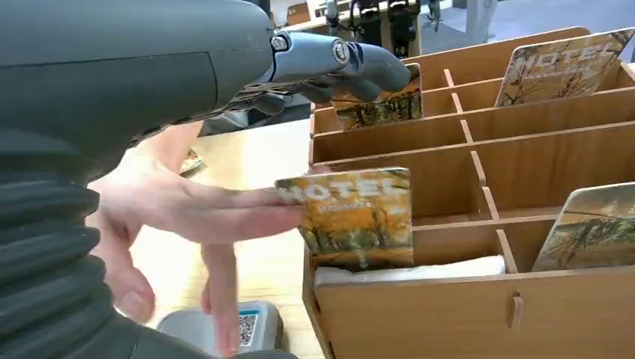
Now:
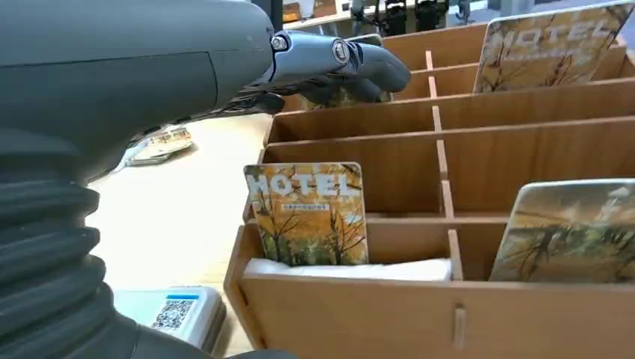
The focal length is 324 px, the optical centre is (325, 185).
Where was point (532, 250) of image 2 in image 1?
[572, 241]
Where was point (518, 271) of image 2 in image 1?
[558, 261]
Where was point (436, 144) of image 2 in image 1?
[470, 155]
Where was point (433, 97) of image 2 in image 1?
[460, 112]
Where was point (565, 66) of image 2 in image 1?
[575, 81]
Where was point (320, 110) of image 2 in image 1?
[357, 129]
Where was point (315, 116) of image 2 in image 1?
[352, 135]
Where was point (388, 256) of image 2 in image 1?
[440, 257]
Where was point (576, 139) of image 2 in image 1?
[591, 143]
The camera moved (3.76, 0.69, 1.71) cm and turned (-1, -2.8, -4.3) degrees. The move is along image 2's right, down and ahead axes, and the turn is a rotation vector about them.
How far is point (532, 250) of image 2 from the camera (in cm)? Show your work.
Match in image 1: (572, 241)
Lens distortion: small
Corrected for the turn = (572, 241) rotated by (1, 2.8, 4.3) degrees = (592, 257)
Parallax in x = 592 - 532 = 60 px
Pixels from centre = 592 - 325 = 267 px
Depth = (focal length * move right - pixels from centre * move ahead) / parallax = (324 * 3.76 - 267 * 1.71) / 60 = (1218.24 - 456.57) / 60 = 761.67 / 60 = 12.7 cm
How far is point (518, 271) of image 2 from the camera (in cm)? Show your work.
Match in image 1: (558, 261)
Lens distortion: small
Corrected for the turn = (558, 261) rotated by (1, 2.8, 4.3) degrees = (575, 276)
Parallax in x = 575 - 518 = 57 px
Pixels from centre = 575 - 325 = 250 px
Depth = (focal length * move right - pixels from centre * move ahead) / parallax = (324 * 3.76 - 250 * 1.71) / 57 = (1218.24 - 427.5) / 57 = 790.74 / 57 = 13.9 cm
